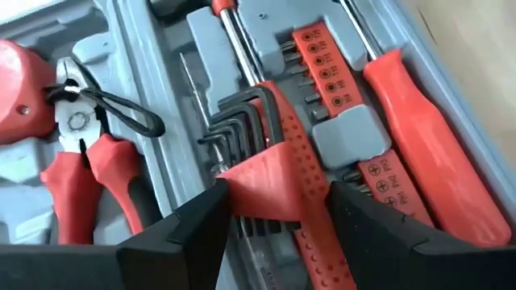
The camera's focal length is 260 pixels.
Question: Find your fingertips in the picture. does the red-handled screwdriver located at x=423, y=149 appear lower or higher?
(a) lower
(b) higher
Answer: b

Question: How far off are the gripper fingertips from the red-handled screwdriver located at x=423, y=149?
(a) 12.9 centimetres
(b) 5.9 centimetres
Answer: b

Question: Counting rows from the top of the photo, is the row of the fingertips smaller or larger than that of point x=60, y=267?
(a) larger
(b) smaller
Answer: b

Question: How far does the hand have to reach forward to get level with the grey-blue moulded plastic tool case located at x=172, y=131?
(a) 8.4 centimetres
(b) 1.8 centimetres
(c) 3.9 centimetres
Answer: b

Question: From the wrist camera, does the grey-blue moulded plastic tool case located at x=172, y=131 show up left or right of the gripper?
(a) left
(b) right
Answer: a

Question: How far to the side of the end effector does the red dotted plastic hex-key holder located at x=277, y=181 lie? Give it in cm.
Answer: Left by 0.4 centimetres.

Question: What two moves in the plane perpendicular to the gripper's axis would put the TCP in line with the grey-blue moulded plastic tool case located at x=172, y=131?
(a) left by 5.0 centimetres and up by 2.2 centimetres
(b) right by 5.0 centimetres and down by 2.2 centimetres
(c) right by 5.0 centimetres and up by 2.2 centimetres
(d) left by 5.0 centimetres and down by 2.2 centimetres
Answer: a

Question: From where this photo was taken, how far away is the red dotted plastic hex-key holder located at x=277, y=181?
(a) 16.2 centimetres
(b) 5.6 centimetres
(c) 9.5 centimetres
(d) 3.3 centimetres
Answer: c

